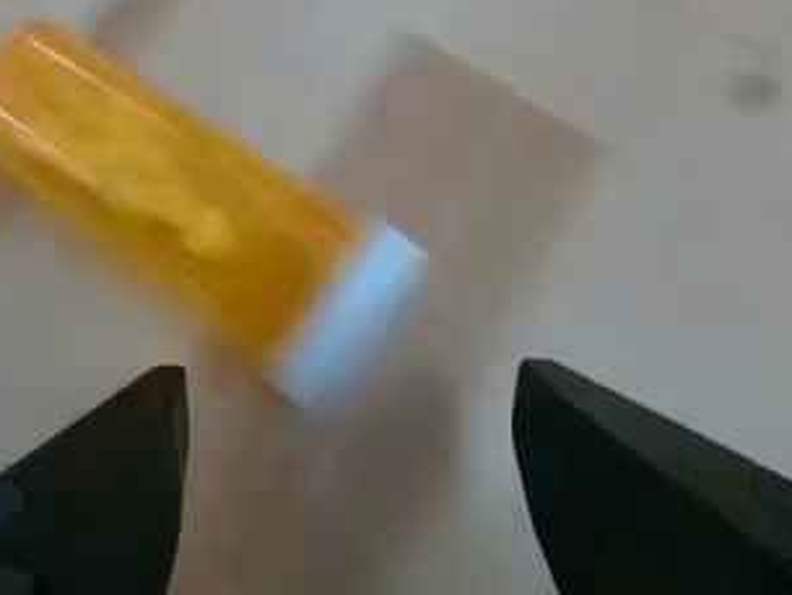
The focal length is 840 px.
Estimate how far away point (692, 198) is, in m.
0.14
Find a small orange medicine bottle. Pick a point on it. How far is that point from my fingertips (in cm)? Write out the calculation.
Where the fingertips would meet: at (354, 398), depth ≈ 10.9 cm
Small orange medicine bottle: at (299, 276), depth ≈ 11.5 cm
Ahead = object depth - fingertip depth = 11.5 - 10.9 = 0.6 cm
Right of the fingertips ≈ -0.7 cm
Down from the fingertips ≈ -1.6 cm
Distance = √(ahead² + right² + down²) = √(0.6² + (-0.7)² + (-1.6)²) = 1.8 cm
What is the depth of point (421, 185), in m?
0.14
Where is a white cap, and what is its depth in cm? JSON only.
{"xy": [357, 307], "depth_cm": 11.2}
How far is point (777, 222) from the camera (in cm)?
14.0
